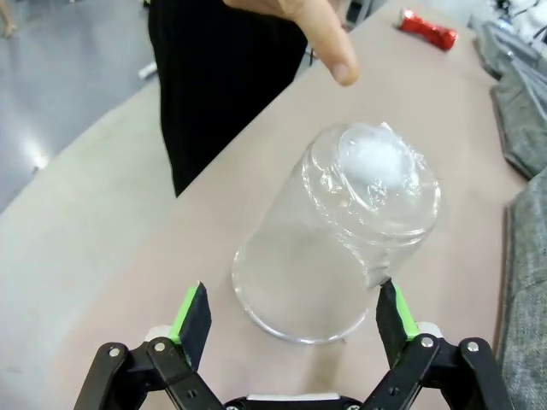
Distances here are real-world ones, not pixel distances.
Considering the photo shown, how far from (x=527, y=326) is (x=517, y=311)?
0.023 meters

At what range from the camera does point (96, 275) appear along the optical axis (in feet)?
3.141

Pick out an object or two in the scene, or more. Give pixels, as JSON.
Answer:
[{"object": "cup", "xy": [333, 231]}]

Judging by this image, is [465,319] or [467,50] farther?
[467,50]

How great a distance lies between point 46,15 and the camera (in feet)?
6.653

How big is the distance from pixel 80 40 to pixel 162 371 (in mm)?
2660

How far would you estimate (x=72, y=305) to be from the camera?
0.879 metres

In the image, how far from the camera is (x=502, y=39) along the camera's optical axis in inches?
24.32

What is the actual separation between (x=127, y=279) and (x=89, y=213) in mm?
1121

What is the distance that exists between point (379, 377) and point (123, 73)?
2.012 meters

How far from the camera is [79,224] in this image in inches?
41.34

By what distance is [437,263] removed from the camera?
0.223m

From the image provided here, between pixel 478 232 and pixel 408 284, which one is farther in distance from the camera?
pixel 478 232

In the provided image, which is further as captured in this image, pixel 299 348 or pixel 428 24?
pixel 428 24

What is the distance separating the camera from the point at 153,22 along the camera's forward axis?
0.436m

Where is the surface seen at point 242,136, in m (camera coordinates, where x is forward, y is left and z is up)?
(0.259, 0.030, 0.063)

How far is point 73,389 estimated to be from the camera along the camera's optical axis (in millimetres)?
129

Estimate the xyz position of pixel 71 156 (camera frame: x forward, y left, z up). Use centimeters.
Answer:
(121.5, 96.4, 24.8)
